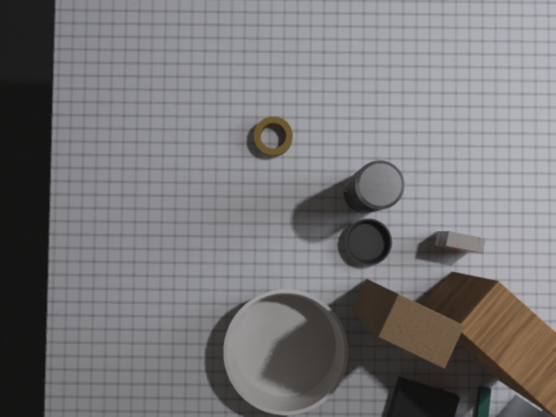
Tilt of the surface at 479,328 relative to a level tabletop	0 degrees
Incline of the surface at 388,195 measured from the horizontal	0 degrees
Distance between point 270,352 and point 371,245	7.2 in
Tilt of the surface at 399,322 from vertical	90 degrees
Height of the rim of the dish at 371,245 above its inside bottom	0.6 in
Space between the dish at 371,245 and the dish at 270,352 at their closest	2.5 in
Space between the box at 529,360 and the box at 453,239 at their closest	1.1 in
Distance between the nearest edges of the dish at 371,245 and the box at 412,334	0.7 in
